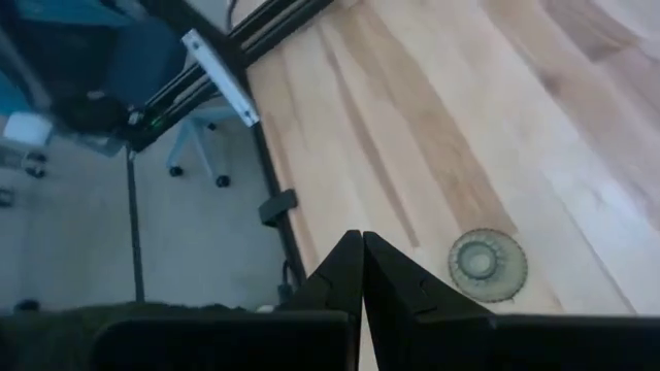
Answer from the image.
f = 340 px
spatial distance the surface at (234, 46) to the surface at (250, 245):
3.8 ft
measured depth of the surface at (73, 195):
8.2 ft
the surface at (159, 253) camera depth:
6.1 ft
